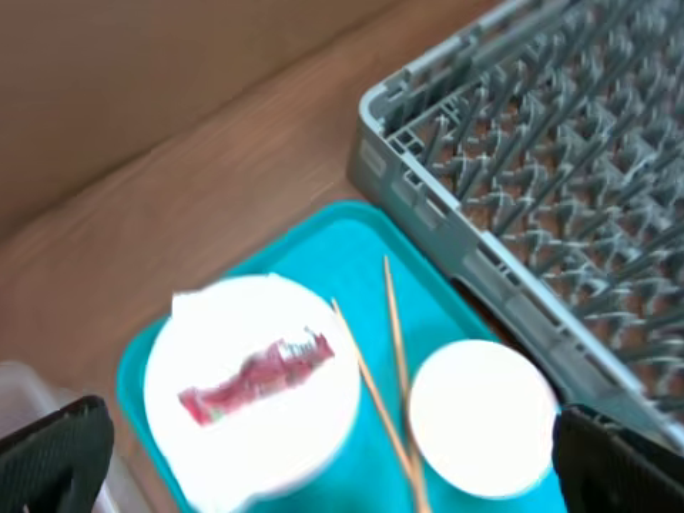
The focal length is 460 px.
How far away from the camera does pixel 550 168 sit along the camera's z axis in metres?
0.520

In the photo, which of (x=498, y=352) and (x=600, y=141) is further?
(x=600, y=141)

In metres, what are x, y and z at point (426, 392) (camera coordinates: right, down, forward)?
(0.070, 0.113, 0.385)

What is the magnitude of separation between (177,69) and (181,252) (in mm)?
182

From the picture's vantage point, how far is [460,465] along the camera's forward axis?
1.193 ft

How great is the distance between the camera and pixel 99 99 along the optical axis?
1.380 feet

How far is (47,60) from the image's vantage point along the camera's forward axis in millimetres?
361

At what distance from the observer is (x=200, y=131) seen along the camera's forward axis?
1.730 ft

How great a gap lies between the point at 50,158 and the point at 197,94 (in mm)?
159

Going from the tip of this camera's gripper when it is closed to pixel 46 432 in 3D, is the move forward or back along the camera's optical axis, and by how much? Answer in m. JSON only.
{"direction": "back", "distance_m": 0.021}

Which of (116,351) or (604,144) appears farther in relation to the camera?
(604,144)

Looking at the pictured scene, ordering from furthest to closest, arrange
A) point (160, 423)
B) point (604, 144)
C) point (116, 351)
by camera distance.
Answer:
point (604, 144), point (116, 351), point (160, 423)

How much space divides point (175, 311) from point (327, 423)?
166 millimetres

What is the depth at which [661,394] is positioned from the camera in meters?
0.428

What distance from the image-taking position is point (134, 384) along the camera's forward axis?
417mm

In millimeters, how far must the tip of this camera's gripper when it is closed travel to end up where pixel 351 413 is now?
335

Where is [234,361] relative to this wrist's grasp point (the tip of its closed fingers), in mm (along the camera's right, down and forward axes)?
(-93, 59, 313)

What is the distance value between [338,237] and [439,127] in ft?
0.554

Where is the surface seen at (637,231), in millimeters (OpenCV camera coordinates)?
(310, -26, 487)

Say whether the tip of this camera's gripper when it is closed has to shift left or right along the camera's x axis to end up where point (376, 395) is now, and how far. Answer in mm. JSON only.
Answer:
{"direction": "right", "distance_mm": 34}

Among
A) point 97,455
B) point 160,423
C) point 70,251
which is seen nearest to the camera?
point 97,455

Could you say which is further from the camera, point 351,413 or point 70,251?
point 70,251

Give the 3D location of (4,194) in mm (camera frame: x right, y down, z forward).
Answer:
(-326, -60, 439)

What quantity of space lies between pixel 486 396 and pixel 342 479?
143 millimetres

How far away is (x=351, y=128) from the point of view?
0.536 metres

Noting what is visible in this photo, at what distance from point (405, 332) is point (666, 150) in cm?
36.1

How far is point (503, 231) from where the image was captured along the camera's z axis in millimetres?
478
